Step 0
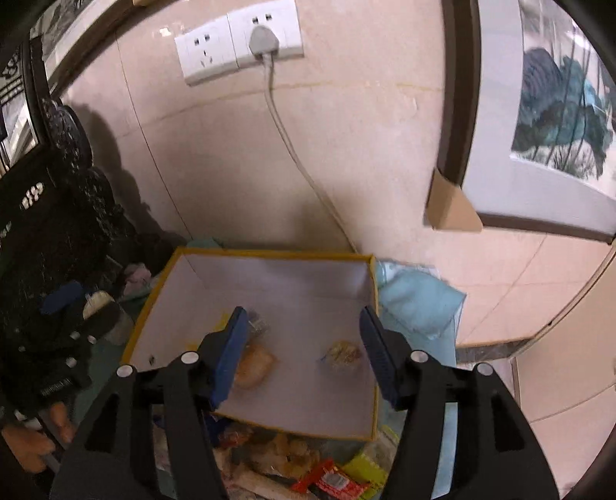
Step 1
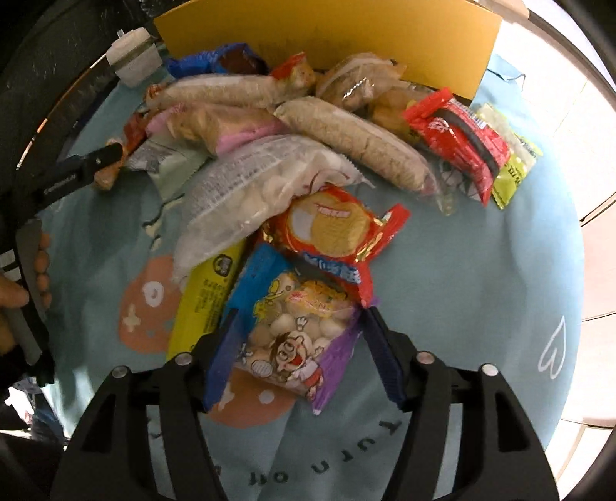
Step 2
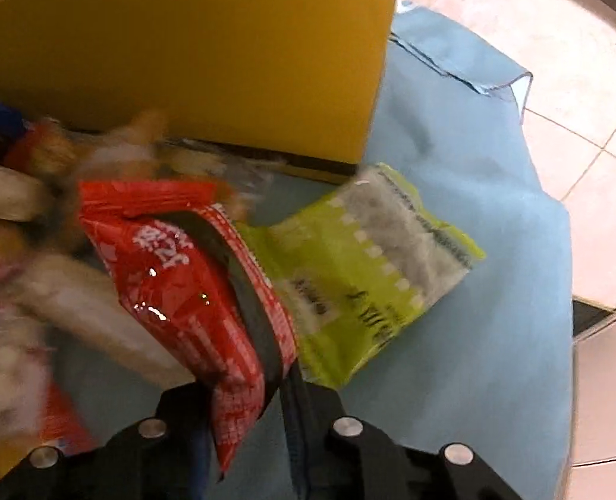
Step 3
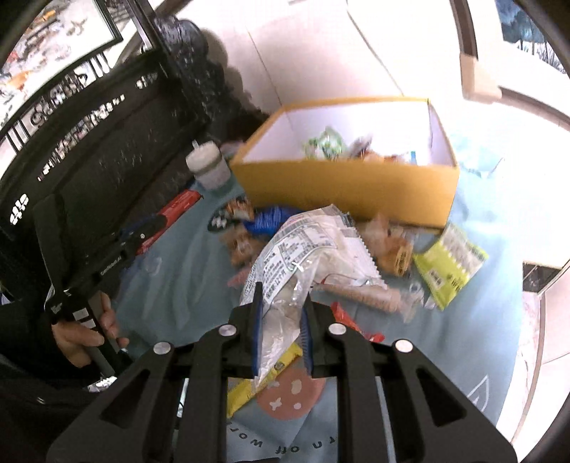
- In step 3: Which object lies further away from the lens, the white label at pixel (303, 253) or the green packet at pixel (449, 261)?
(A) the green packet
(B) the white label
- A
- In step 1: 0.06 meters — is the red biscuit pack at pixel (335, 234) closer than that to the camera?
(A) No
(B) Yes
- A
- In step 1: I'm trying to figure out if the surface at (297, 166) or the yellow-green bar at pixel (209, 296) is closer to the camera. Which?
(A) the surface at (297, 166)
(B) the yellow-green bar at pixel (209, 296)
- A
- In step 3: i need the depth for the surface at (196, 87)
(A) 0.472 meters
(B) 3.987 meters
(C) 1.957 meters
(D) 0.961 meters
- A
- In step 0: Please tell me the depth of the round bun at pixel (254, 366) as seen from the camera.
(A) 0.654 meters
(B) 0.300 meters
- B
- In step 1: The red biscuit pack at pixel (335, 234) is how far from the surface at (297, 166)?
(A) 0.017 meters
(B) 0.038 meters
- B
